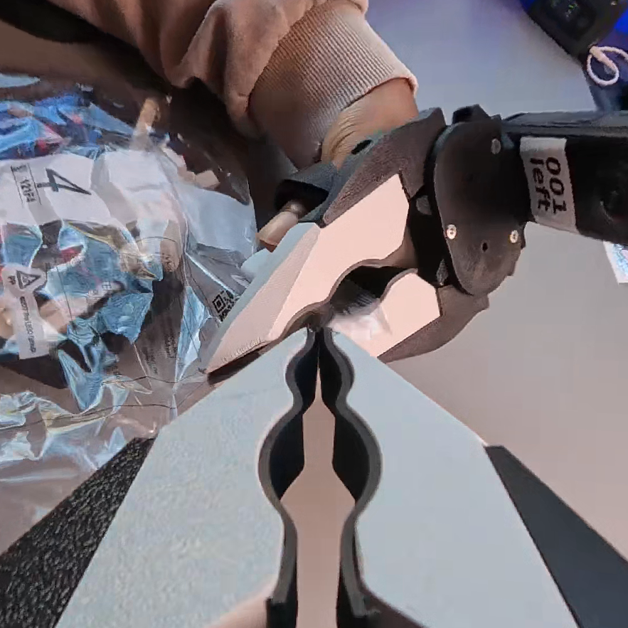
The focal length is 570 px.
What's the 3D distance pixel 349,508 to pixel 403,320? About 9.8 cm.
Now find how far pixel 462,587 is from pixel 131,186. About 30.4 cm apart.
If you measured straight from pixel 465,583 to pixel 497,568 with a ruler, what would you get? They're about 0.5 cm apart.
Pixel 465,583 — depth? Roughly 6.7 cm from the viewpoint.
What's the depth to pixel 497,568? 7.0 cm or so.
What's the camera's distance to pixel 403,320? I'd say 23.2 cm.
